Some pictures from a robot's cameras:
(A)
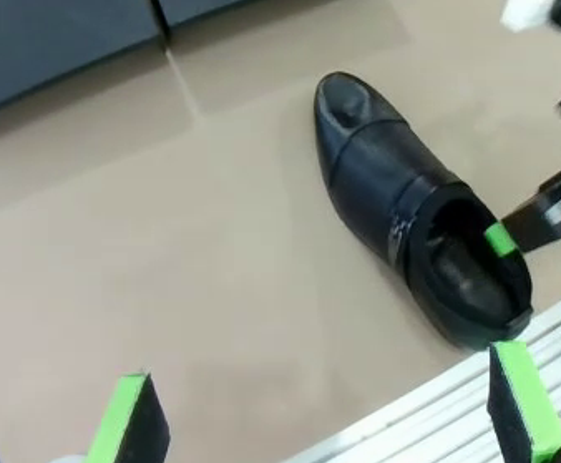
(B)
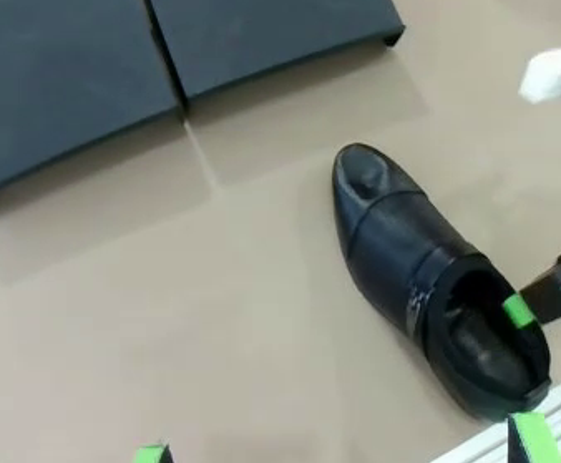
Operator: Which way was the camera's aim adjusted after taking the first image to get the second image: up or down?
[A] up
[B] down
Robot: A
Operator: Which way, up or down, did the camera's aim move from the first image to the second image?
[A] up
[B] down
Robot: A
